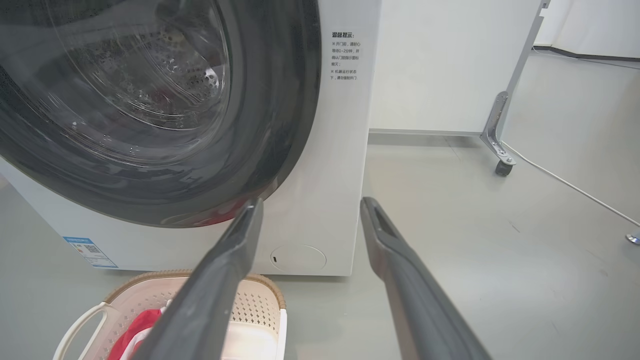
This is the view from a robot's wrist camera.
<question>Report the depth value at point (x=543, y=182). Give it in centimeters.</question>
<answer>~80.4 cm</answer>
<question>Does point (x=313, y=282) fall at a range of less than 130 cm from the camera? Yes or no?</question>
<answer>yes</answer>
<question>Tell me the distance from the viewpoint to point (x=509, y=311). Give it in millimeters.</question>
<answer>~491 mm</answer>
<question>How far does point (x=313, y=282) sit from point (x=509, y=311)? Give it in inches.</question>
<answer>~16.2 in</answer>
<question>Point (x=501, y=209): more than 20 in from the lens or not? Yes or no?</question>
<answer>yes</answer>
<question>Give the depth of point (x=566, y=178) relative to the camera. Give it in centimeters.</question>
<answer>~80.6 cm</answer>
